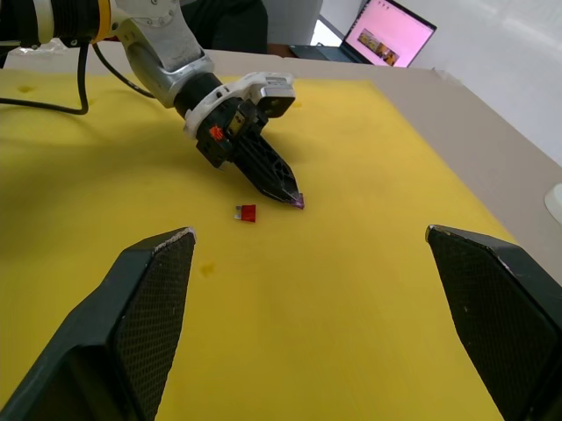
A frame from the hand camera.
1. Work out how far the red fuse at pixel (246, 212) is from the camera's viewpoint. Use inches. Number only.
11.8
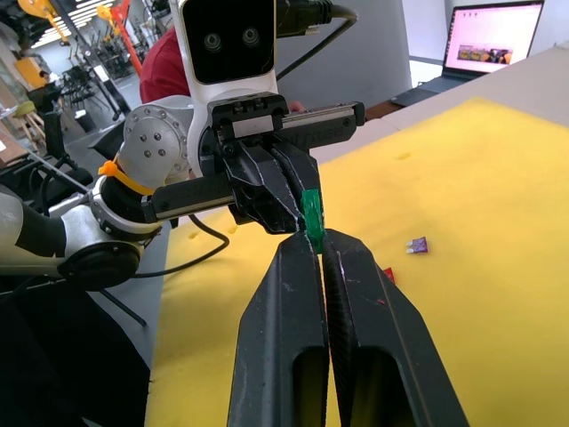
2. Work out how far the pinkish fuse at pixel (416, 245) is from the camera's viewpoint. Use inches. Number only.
13.0
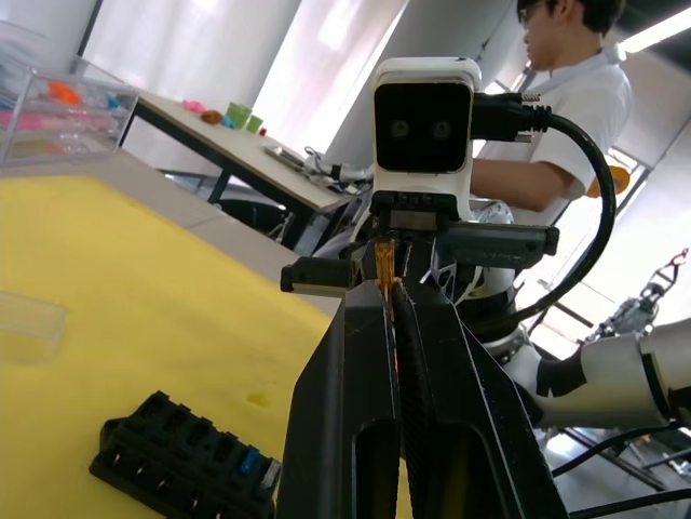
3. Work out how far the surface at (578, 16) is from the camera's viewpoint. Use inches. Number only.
36.6
